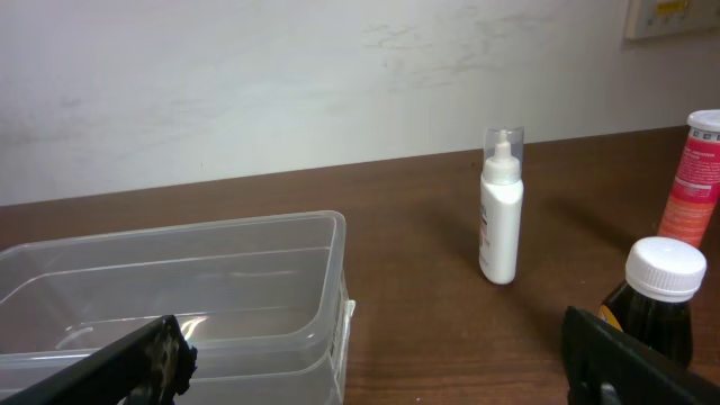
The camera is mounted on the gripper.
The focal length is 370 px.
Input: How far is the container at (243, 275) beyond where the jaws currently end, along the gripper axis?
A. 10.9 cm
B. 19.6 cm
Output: B. 19.6 cm
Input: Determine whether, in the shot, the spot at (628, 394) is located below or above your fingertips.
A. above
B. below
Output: B. below
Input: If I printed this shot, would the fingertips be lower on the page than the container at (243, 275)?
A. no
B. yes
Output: B. yes
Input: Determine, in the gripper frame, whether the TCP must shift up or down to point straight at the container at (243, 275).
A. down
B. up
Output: A. down
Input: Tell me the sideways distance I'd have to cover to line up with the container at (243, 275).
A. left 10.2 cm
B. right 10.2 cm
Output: A. left 10.2 cm
